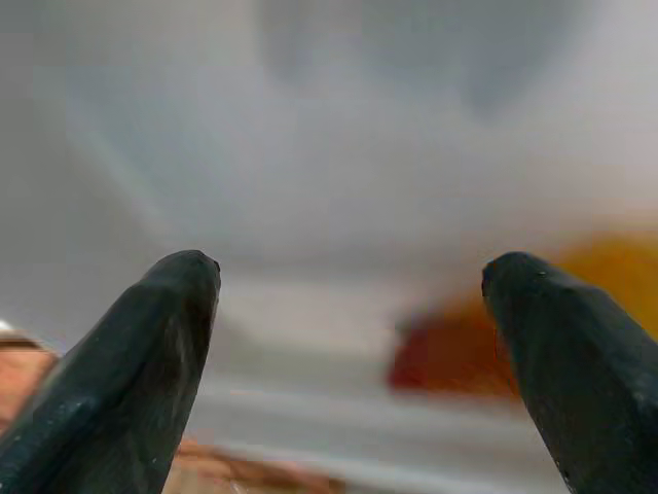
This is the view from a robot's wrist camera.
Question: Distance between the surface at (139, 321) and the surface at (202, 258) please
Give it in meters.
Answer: around 0.030 meters

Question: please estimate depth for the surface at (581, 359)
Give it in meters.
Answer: around 0.064 meters

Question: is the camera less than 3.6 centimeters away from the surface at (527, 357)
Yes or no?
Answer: no

